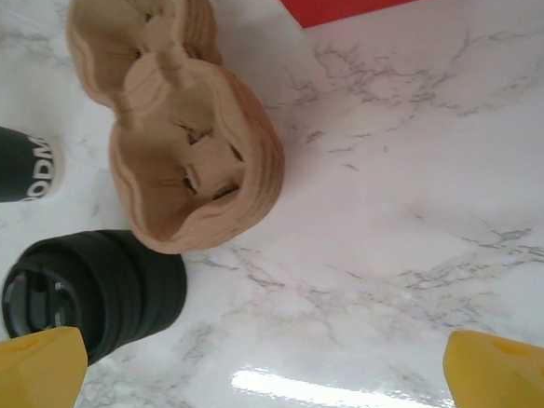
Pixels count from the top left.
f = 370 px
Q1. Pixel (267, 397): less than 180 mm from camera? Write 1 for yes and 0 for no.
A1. 0

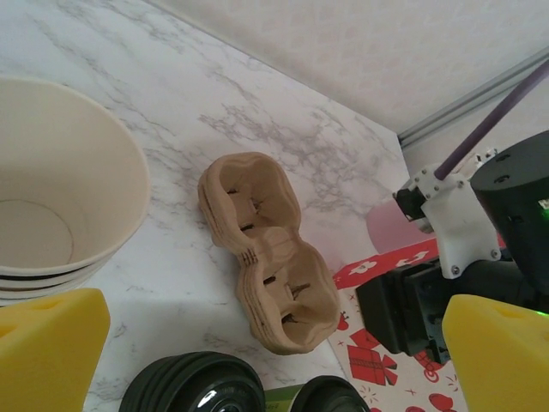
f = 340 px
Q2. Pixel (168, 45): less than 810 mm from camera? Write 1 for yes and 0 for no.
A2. 1

